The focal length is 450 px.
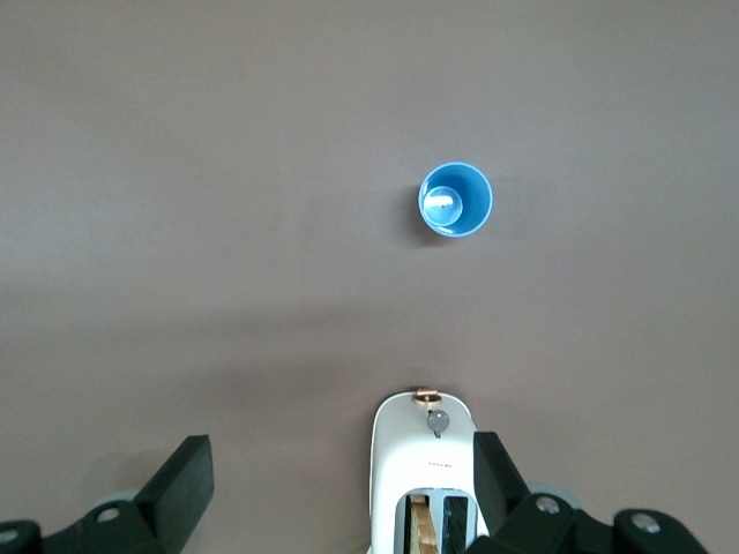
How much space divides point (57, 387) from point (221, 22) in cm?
56.3

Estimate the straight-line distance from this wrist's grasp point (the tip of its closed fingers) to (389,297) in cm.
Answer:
45.9

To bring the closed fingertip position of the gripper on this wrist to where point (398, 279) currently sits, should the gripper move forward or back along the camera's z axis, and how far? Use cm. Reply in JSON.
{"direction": "forward", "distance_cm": 45.4}

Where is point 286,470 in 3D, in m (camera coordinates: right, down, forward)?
(-0.124, 0.279, 0.647)

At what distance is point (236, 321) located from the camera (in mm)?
627

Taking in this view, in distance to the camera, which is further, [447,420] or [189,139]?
[189,139]

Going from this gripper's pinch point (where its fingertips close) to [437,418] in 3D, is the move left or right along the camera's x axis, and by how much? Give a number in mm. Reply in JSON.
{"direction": "right", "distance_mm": 83}

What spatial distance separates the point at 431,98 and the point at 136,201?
1.398 feet

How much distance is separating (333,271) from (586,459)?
45.1 centimetres

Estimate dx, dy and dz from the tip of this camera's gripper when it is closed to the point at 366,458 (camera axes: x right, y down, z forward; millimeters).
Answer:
(2, 200, 480)

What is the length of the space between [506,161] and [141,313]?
0.55m

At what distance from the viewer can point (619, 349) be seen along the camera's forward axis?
2.037 feet

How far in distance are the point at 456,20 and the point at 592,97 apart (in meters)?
0.21

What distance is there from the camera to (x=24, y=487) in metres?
0.66

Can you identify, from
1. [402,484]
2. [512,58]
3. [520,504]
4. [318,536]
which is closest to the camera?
[520,504]

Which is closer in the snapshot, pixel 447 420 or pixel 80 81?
pixel 447 420

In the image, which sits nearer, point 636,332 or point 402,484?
point 402,484

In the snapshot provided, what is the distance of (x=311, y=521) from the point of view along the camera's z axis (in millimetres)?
655

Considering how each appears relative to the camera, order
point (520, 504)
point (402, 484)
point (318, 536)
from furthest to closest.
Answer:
point (318, 536) → point (402, 484) → point (520, 504)

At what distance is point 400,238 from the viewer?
613 mm

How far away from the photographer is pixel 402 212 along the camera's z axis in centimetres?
61.0

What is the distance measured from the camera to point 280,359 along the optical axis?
24.86 inches

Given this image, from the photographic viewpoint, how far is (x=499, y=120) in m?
0.60

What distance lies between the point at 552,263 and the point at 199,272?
48.9 cm

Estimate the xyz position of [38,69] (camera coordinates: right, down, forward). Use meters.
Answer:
(-0.450, -0.282, 0.598)

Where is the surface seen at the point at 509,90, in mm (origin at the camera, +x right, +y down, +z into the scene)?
(183, -251, 591)

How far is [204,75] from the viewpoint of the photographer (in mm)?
596
